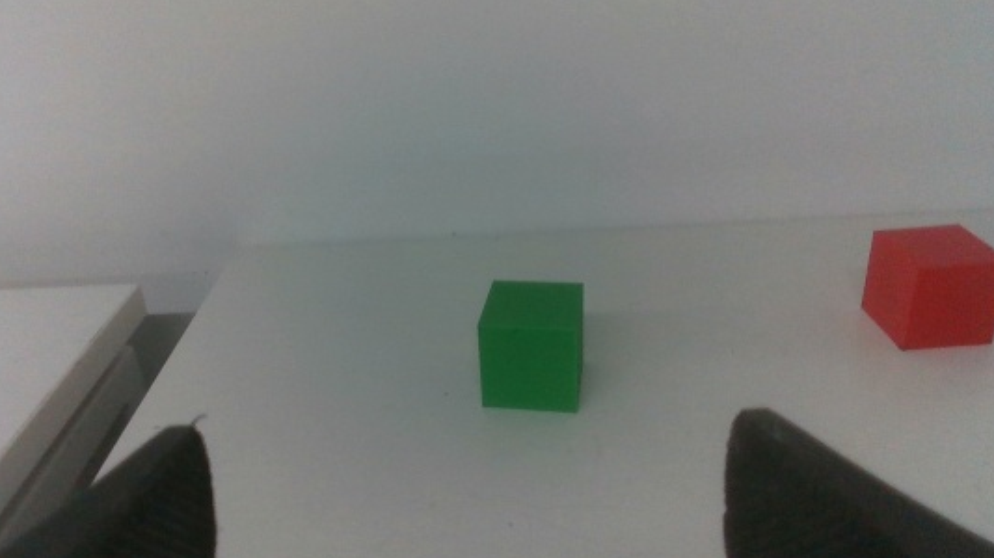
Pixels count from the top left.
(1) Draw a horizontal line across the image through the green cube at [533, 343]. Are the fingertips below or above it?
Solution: below
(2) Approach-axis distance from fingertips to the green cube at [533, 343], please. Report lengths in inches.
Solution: 11.3
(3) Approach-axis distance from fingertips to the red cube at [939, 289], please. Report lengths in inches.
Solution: 12.7
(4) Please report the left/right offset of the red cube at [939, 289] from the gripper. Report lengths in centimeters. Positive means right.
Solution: 26.5
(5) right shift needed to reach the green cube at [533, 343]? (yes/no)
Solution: yes
